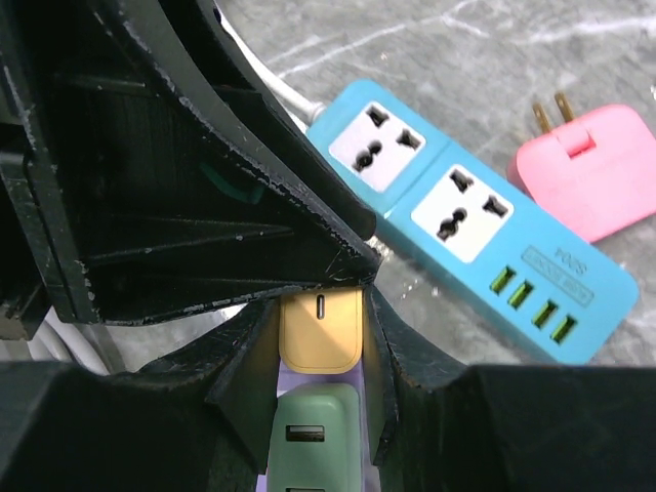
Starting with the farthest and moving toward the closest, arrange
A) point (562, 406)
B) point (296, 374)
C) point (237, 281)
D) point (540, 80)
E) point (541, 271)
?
point (540, 80) > point (541, 271) > point (296, 374) > point (237, 281) > point (562, 406)

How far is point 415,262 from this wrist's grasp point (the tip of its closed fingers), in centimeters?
7.4

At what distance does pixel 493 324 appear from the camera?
0.194 metres

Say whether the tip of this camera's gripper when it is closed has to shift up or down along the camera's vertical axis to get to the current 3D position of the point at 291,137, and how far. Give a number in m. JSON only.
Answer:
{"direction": "up", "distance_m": 0.050}

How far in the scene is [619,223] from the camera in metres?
0.185

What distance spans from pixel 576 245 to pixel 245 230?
0.472ft

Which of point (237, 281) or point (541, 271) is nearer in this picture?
point (237, 281)

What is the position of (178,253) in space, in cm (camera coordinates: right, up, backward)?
(-3.9, -0.2, -9.9)

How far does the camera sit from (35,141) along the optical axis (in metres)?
0.068

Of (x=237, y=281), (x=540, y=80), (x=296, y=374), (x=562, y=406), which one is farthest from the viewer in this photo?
(x=540, y=80)

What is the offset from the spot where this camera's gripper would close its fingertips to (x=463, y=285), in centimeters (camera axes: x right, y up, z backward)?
(6.1, 0.0, -2.6)

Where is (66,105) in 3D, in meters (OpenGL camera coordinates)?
(-0.048, 0.025, -0.070)

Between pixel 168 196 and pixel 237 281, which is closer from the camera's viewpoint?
pixel 168 196

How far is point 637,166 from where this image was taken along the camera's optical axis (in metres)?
0.188

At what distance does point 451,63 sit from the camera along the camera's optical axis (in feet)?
0.734

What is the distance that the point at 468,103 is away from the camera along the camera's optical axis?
219 mm

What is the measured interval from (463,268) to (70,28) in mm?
154

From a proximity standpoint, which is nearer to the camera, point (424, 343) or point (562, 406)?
point (562, 406)

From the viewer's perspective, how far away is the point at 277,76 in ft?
0.761

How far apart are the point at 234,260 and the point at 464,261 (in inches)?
4.16

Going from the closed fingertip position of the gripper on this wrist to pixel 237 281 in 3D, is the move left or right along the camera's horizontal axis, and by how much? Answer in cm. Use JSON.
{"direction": "left", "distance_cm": 2.3}

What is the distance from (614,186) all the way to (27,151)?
0.220 m

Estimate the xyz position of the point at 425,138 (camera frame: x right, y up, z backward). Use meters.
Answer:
(0.042, 0.048, -0.185)

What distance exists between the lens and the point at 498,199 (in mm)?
177

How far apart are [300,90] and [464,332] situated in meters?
0.158

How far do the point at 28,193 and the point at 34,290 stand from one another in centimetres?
3.0

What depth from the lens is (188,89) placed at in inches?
2.89
